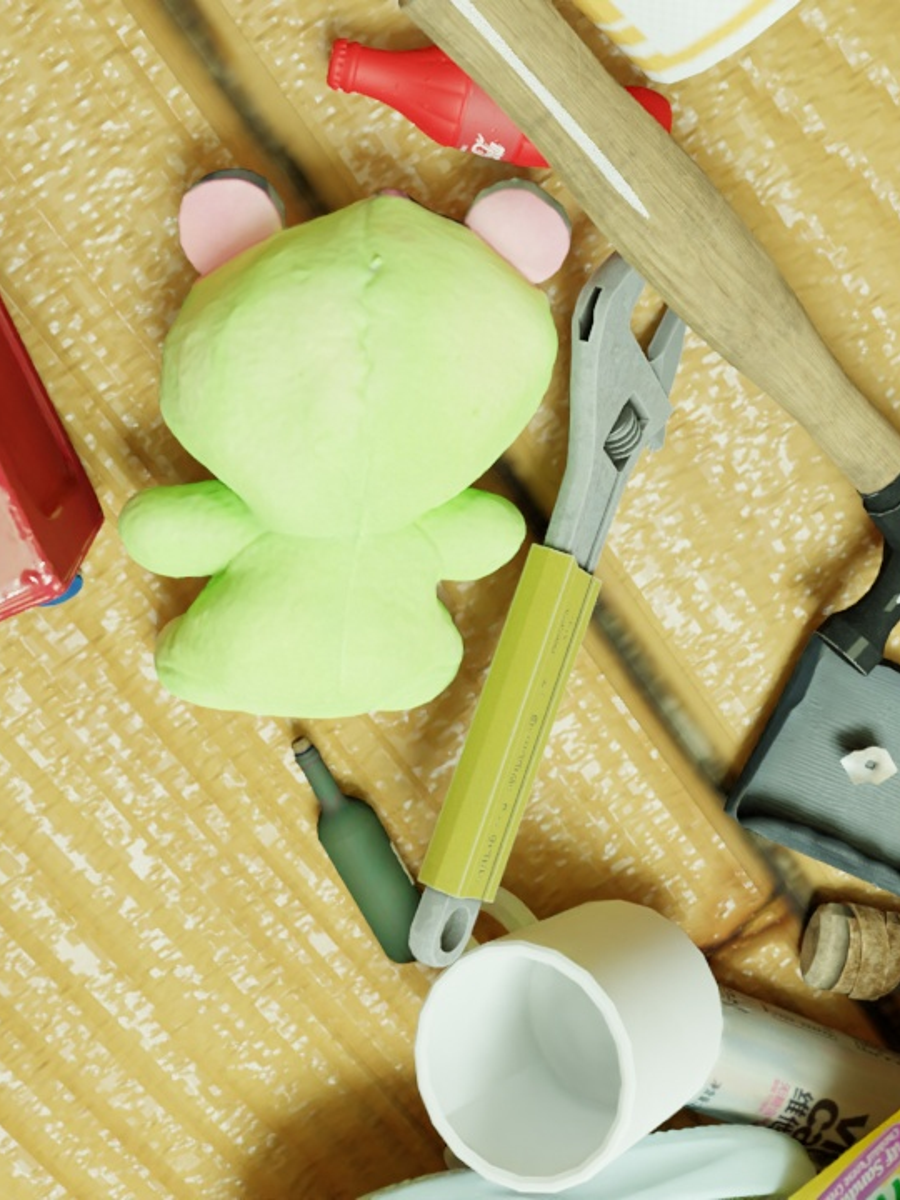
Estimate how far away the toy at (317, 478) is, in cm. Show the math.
Opposite edges: (358, 200), (355, 717)
Physical span across the line of sight ≈ 18.0 cm
Span in the image = √((358 − 355)² + (717 − 200)²) = 517 px
Focal length ≈ 1530 px
Depth = focal length × physical span / span in the image = 1530 × 18.0 / 517 = 53.3 cm
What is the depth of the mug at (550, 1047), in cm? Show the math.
Opposite edges: (440, 1136), (694, 942)
Physical span across the line of sight ≈ 12.5 cm
Span in the image = √((694 − 440)² + (1136 − 942)²) = 320 px
Depth = focal length × physical span / span in the image = 1530 × 12.5 / 320 = 59.8 cm
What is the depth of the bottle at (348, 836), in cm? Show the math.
Opposite edges: (294, 742), (413, 958)
Physical span across the line of sight ≈ 9.9 cm
Span in the image = √((413 − 294)² + (958 − 742)²) = 247 px
Depth = focal length × physical span / span in the image = 1530 × 9.9 / 247 = 61.3 cm
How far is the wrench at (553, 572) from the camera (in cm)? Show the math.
Opposite edges: (634, 270), (440, 970)
Physical span across the line of sight ≈ 26.5 cm
Span in the image = √((634 − 440)² + (970 − 270)²) = 726 px
Depth = focal length × physical span / span in the image = 1530 × 26.5 / 726 = 55.8 cm
